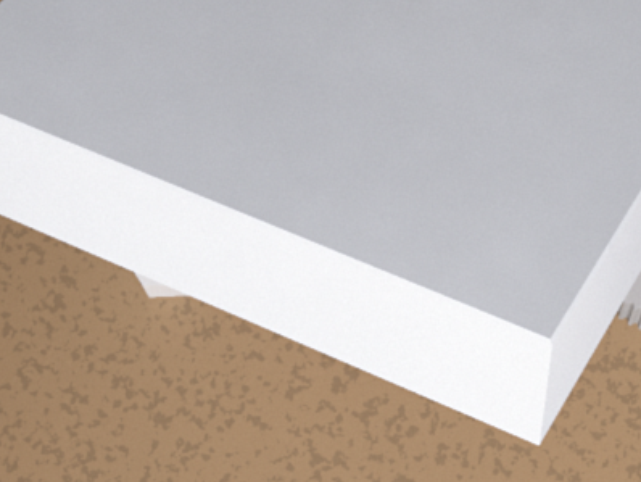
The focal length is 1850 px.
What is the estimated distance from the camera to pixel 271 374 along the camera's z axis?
587 millimetres

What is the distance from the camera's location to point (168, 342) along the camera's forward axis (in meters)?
0.593

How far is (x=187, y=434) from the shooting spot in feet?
1.914

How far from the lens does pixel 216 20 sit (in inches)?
17.79

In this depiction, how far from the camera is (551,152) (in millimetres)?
420
